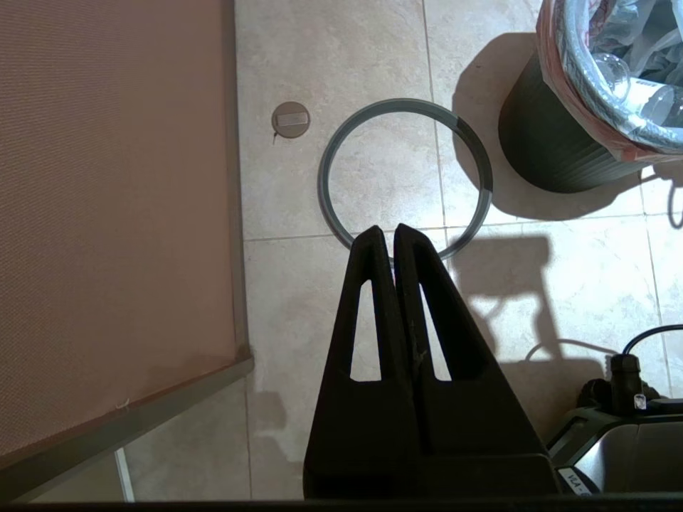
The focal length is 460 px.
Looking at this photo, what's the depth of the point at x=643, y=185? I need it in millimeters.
Depth: 700 millimeters.
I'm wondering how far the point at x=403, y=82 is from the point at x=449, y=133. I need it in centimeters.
roughly 11.0 centimeters
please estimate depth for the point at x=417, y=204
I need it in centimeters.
Roughly 69.6 centimeters from the viewpoint.
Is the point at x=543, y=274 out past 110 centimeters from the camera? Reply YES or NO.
NO
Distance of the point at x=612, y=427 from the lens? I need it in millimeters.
430 millimeters.
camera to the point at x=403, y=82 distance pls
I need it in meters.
Estimated at 0.734 meters.
